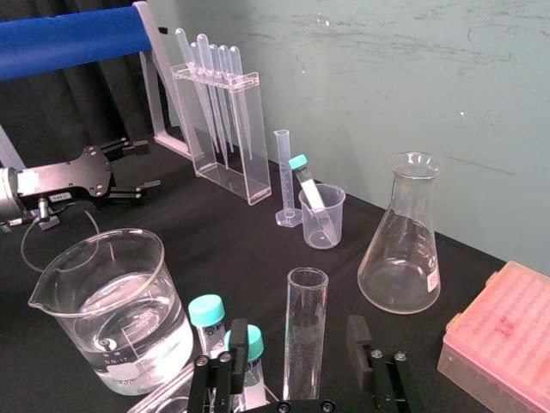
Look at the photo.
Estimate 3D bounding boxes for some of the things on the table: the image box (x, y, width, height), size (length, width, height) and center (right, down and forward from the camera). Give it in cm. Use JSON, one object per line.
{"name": "glass beaker", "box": [358, 152, 85, 162], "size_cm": [6.3, 6.0, 15.5], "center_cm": [12.2, 3.8, 32.0]}

